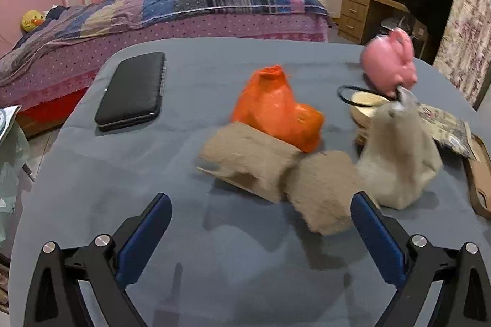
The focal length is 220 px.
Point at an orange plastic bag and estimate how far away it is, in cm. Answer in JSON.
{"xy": [278, 108], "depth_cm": 19.4}
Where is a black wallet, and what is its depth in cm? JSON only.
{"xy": [132, 91], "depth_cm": 22.6}
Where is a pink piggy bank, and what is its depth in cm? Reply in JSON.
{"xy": [390, 64], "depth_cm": 24.6}
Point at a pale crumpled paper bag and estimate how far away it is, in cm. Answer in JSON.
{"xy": [401, 156], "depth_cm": 14.0}
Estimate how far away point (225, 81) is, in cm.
26.9
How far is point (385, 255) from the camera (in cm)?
6.6
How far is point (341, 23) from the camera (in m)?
2.216
